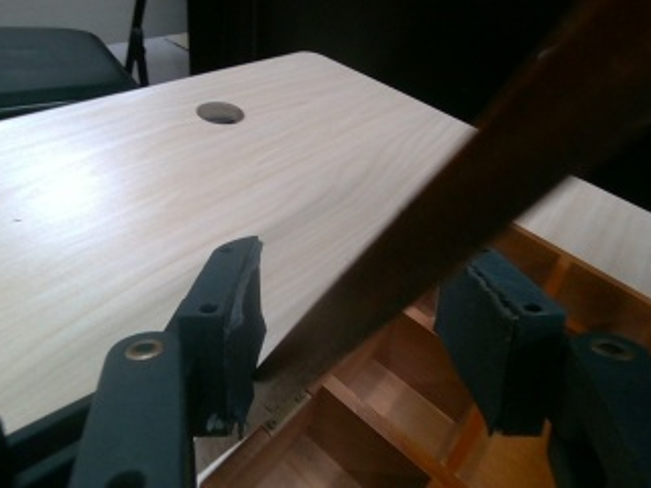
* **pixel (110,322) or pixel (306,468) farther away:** pixel (110,322)
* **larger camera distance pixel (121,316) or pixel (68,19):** pixel (68,19)
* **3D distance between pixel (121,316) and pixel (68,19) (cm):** 207
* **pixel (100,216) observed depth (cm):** 31
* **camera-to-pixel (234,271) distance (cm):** 9
